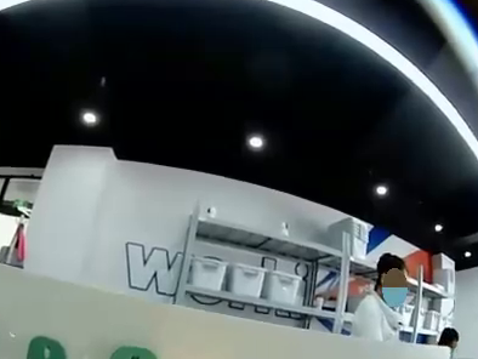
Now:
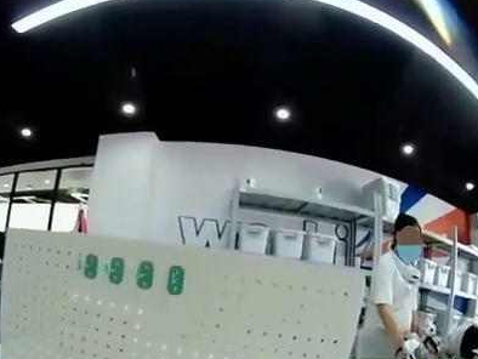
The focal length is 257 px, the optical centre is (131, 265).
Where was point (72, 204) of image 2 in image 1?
[13, 217]
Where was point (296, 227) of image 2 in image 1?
[255, 263]
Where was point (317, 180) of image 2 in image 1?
[284, 214]
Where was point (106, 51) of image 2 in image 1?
[79, 52]
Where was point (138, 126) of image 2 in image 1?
[97, 140]
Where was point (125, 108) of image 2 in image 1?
[86, 117]
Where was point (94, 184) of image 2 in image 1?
[38, 199]
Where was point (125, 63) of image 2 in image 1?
[97, 69]
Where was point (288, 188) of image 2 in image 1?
[249, 222]
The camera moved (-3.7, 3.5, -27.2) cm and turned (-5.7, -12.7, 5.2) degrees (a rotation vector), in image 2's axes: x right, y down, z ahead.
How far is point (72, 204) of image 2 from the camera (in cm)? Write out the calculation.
Same point in image 1: (13, 217)
Lens distortion: too large to triangulate
Depth ≈ 383.9 cm
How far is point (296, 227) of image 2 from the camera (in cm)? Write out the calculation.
Same point in image 1: (255, 263)
Lens distortion: too large to triangulate
Depth ≈ 235.5 cm
